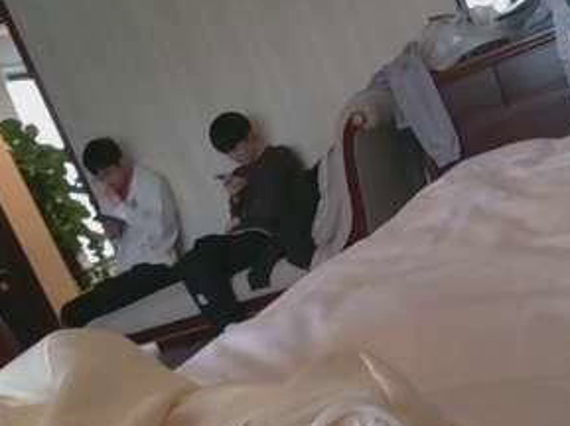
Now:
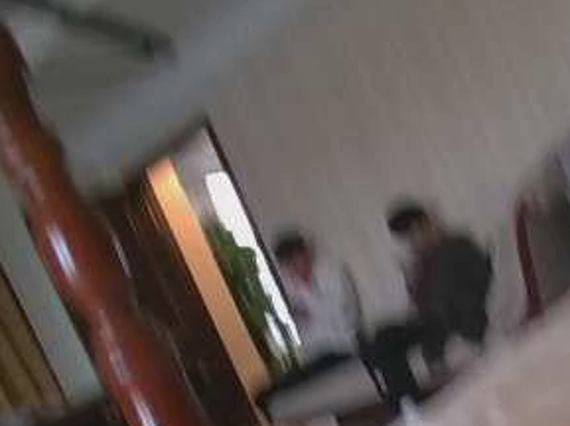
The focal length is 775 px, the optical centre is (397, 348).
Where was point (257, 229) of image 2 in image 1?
[65, 135]
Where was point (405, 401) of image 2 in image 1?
[227, 322]
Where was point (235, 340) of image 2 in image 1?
[41, 256]
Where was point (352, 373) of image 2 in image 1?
[171, 293]
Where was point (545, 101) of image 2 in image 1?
[376, 19]
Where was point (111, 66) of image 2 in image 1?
out of view
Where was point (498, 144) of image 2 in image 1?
[327, 61]
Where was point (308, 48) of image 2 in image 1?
out of view
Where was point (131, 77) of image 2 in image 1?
out of view
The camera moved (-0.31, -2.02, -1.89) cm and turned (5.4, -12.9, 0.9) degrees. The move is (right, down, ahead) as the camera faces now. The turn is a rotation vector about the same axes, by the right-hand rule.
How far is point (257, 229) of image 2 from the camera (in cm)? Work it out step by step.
Same point in image 1: (65, 135)
Lens distortion: small
With the camera's turn undone = (65, 135) rotated by (-5.4, 12.9, -0.9) degrees = (258, 227)
Disparity in y = 227 - 229 = -2 px, too small to triangulate
Estimated depth ~ 479.0 cm
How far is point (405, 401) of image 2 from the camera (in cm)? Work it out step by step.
Same point in image 1: (227, 322)
Lens distortion: small
With the camera's turn undone = (227, 322) rotated by (-5.4, 12.9, -0.9) degrees = (404, 396)
Disparity in y = 396 - 401 = -5 px, too small to triangulate
Estimated depth ~ 345.6 cm
